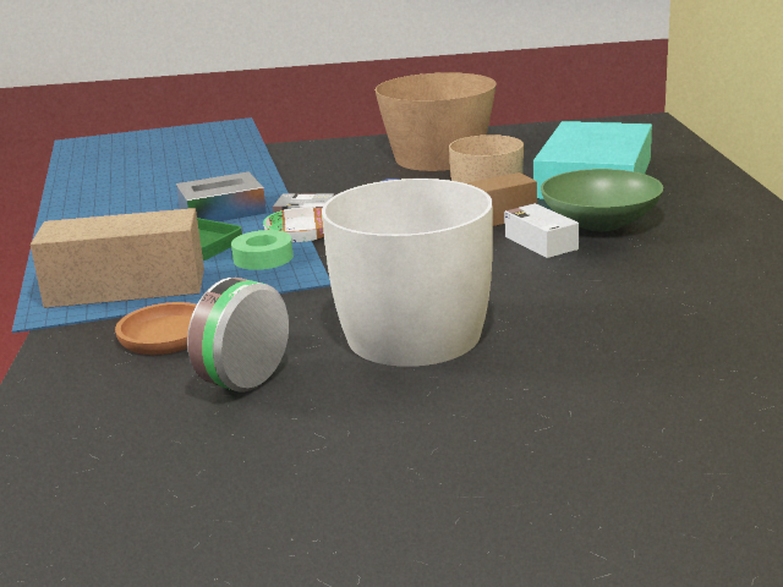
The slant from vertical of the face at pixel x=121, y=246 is 0°.
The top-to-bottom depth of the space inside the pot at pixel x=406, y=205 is 11.3 cm.
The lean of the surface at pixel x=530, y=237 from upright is 0°.
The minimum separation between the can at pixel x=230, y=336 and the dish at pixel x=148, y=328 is 6.1 cm.
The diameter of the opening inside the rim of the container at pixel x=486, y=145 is 8.3 cm.
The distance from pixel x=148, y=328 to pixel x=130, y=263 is 8.0 cm.
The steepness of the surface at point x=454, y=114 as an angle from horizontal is 79°.
